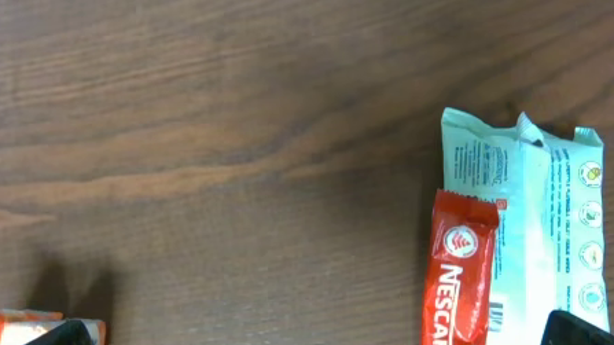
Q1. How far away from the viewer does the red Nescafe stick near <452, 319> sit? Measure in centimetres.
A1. 19.6

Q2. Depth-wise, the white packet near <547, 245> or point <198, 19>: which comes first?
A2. white packet near <547, 245>

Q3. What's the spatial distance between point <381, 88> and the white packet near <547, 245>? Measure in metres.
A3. 0.122

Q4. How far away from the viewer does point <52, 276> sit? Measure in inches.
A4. 10.0

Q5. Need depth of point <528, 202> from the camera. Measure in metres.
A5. 0.210

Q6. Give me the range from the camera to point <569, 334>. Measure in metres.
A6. 0.083

